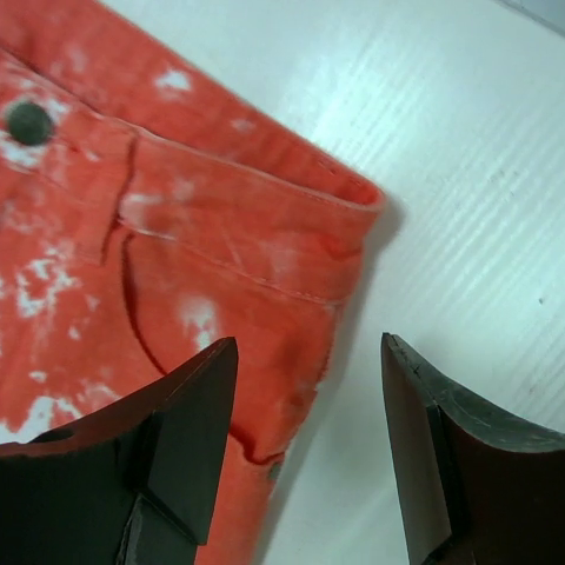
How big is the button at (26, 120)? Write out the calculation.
Physical span ≈ 2.1 cm
Opposite edges: (18, 103), (39, 144)
Apparent span = sqrt((39 - 18)^2 + (144 - 103)^2) = 46 px
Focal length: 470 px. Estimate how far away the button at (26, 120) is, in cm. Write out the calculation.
Depth = focal length * physical span / apparent span = 470 * 2.1 / 46 = 21.5 cm
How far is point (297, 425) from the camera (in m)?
0.192
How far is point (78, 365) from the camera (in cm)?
21.0
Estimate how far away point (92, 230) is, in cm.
19.8
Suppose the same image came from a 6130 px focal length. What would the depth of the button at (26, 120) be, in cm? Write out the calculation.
Depth = focal length * physical span / apparent span = 6130 * 2.1 / 46 = 279.8 cm
